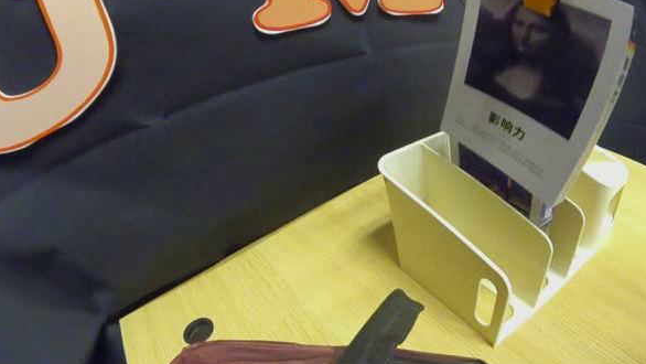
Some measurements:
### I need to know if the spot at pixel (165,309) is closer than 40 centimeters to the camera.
Nope

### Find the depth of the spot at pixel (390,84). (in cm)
Around 62.6 centimeters

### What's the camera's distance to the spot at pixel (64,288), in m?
Around 0.455 meters

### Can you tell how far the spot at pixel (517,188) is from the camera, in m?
Around 0.394 meters

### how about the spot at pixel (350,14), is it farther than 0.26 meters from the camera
Yep

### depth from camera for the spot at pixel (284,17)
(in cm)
Around 45.0 centimeters

